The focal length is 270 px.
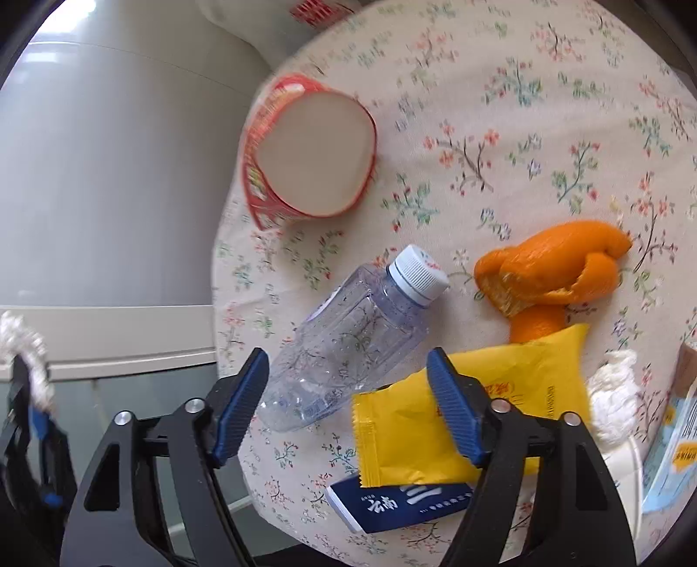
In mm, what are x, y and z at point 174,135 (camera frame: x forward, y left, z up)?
(371, 331, 284)

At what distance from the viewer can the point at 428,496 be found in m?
0.117

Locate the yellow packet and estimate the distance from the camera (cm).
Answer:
(407,432), 11.2 cm

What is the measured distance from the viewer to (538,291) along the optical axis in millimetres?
104

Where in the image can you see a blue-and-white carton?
[673, 449]

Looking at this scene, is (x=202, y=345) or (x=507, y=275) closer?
(x=507, y=275)

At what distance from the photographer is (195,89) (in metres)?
0.385

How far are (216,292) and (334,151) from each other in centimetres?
25.4

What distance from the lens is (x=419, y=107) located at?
0.552 ft

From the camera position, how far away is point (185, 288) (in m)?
0.414

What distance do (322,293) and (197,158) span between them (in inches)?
16.58

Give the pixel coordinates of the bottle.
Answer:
[349,345]

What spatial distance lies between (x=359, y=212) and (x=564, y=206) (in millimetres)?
146

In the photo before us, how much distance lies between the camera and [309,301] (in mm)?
227

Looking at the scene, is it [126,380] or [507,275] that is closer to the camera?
[507,275]

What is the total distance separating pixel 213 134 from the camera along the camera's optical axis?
44.2cm

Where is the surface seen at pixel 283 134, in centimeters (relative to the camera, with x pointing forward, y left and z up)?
(13.9, 3.9, 9.0)

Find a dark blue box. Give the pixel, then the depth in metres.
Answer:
(401,502), 0.127 metres

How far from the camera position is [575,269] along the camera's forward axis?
8.7 cm

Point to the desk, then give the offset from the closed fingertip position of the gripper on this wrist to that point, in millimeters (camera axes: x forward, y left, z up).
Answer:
(501, 109), offset (2, -103, 156)

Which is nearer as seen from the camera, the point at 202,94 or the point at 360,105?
the point at 360,105

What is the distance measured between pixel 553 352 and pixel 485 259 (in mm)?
59

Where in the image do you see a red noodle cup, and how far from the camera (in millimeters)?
(305, 153), 154 millimeters
